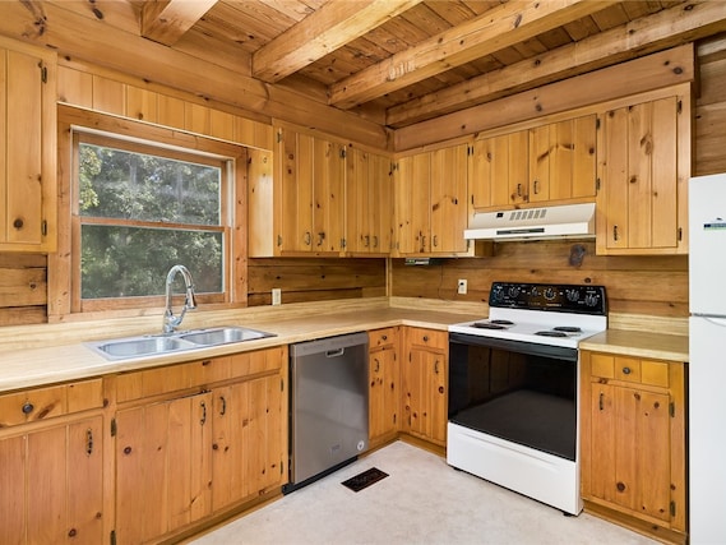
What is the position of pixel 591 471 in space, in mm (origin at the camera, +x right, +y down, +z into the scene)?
(1204, 1052, 2251)

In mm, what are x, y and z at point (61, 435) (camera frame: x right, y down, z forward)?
(-1173, 635, 1568)

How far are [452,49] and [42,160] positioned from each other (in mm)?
2110

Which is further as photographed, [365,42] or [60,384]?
[365,42]

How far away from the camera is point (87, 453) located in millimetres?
1630

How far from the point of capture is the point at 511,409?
247 centimetres

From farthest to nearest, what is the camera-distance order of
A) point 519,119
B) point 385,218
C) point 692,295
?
1. point 385,218
2. point 519,119
3. point 692,295

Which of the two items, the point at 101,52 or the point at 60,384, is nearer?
the point at 60,384

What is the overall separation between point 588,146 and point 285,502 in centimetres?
273

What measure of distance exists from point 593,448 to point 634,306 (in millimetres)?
920

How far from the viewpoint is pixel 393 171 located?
11.6ft

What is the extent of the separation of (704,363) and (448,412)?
55.1 inches

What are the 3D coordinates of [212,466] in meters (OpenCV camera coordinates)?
(-0.75, 0.96, 2.02)

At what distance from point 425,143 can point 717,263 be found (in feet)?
6.97

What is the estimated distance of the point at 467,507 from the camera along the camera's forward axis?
2320 mm

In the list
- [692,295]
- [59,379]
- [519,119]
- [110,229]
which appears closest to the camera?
[59,379]

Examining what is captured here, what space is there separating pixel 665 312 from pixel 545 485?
1221 millimetres

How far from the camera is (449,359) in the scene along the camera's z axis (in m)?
2.75

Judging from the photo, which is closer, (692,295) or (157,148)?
(692,295)

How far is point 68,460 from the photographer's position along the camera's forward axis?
5.20ft

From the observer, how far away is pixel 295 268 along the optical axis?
3166 millimetres

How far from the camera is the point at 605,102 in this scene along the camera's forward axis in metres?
2.50

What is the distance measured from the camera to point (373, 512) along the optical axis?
2241 mm
